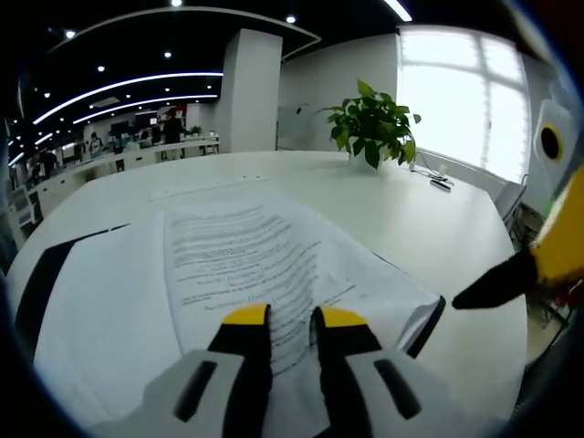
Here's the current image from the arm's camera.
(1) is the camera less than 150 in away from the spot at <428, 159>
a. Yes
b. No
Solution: a.
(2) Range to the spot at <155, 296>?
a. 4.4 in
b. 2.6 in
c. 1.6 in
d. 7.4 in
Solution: a.
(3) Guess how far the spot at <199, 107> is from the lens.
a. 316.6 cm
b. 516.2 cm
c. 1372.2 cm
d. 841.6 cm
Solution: b.
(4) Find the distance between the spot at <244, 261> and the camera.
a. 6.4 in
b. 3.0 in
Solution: a.
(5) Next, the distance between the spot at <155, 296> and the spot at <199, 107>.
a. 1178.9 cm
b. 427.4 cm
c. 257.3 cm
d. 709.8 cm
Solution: d.
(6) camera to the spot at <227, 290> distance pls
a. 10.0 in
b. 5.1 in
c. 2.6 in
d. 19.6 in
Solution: b.
